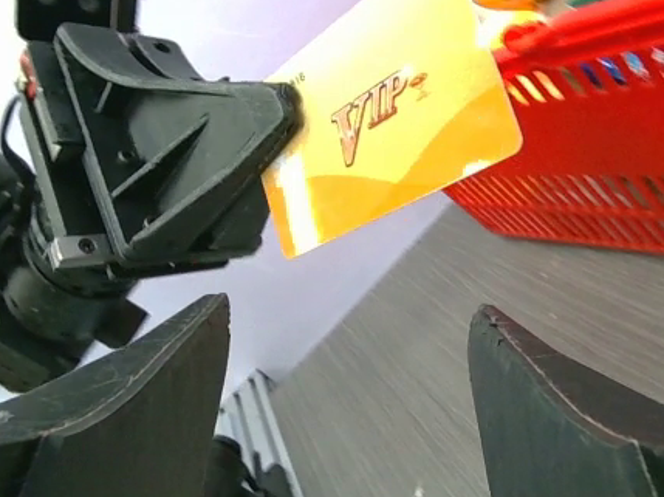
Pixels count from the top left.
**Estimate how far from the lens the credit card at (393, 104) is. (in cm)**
14.9 cm.

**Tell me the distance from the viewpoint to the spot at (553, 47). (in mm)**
It's roughly 308 mm from the lens.

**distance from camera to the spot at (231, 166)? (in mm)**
Roughly 183 mm.

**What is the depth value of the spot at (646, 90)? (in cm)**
I'd estimate 31.0 cm.

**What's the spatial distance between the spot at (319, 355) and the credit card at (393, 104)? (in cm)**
Looks like 63.5 cm.

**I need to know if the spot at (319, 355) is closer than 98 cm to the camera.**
yes

